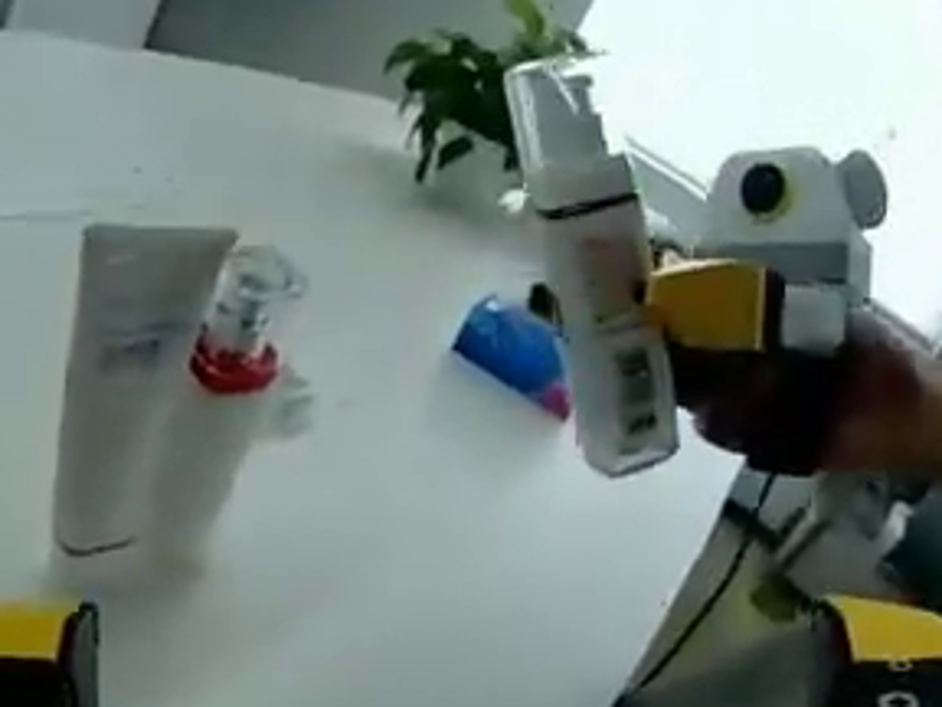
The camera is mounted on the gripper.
How much does the bottle located at (580, 181) measure along its longest side (metres)? Answer in JSON.
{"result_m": 0.121}
